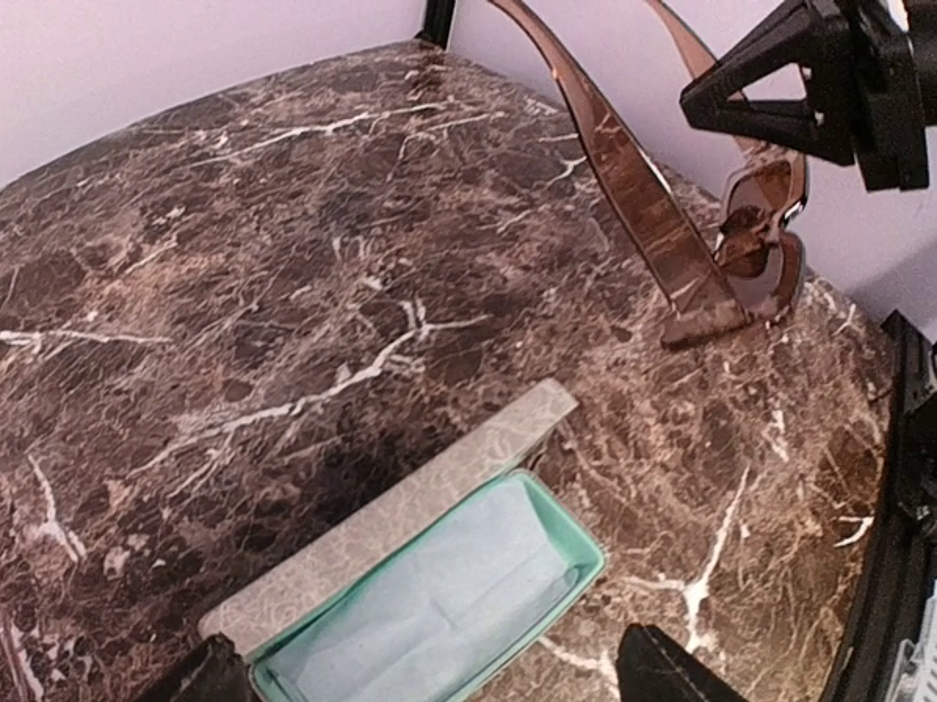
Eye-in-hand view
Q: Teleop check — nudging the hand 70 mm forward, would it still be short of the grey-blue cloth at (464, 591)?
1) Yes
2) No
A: 1) Yes
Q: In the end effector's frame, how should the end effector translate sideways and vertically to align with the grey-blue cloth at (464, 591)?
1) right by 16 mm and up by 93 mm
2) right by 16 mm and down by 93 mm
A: 2) right by 16 mm and down by 93 mm
